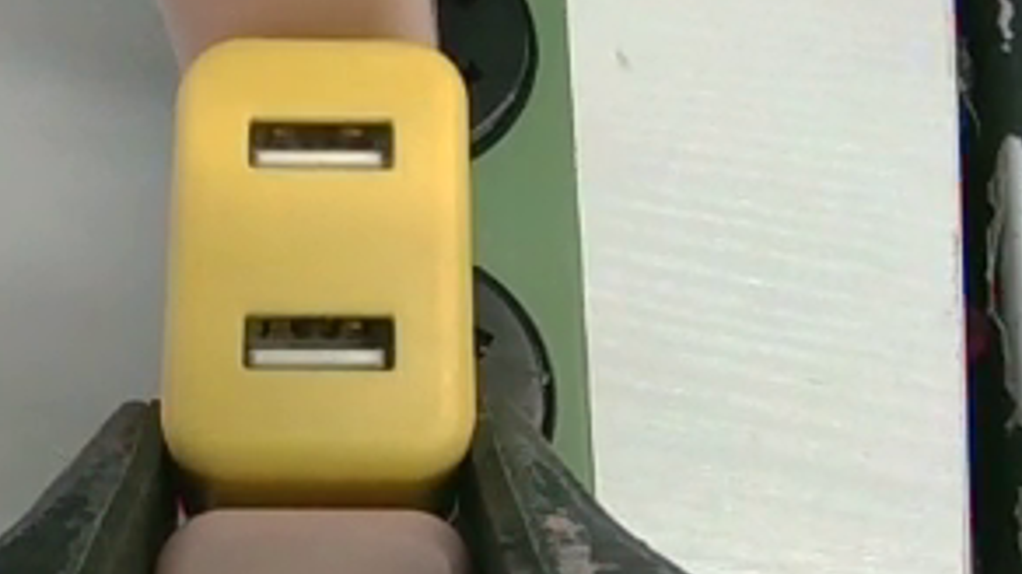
Input: If the image were flipped top to bottom before planning, on which side, left or right, would the yellow plug appear?
Output: left
Input: With the gripper at the image centre, which of its sides is less likely to bump the yellow plug, right or left?
Output: right
